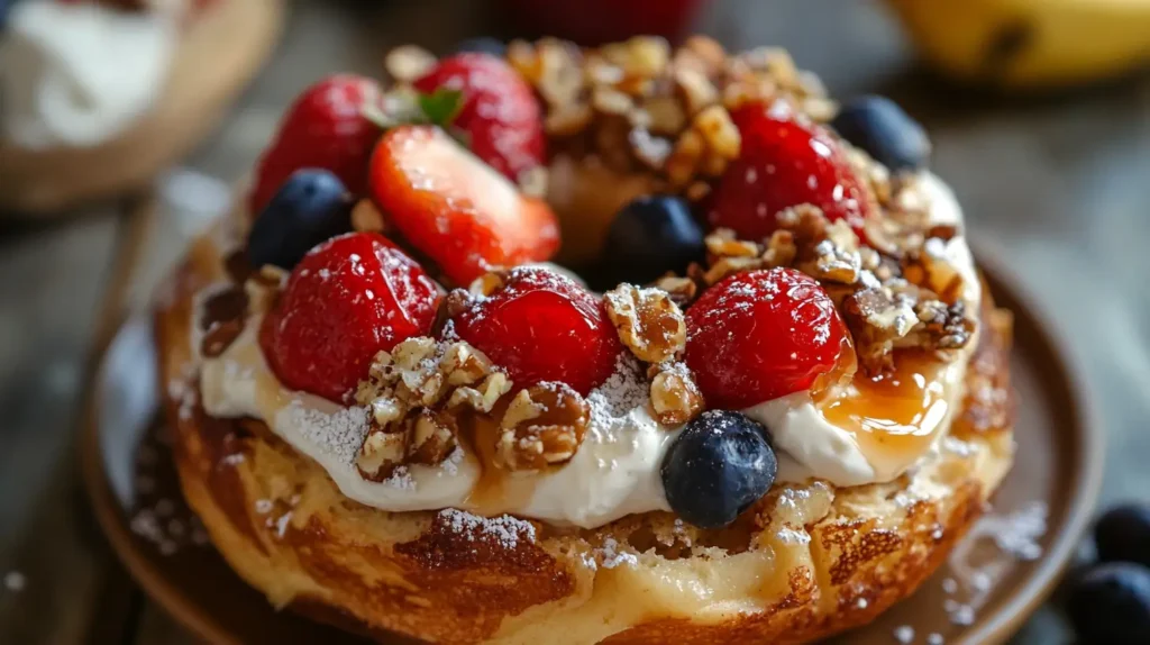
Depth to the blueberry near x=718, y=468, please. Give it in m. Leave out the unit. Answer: 0.225
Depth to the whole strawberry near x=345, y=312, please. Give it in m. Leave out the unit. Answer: 0.236
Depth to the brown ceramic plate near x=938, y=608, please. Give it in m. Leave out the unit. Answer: 0.256
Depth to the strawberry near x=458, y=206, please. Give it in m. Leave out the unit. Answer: 0.255
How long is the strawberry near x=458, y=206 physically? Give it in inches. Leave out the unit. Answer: 1.1
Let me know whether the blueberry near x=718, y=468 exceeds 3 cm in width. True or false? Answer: false
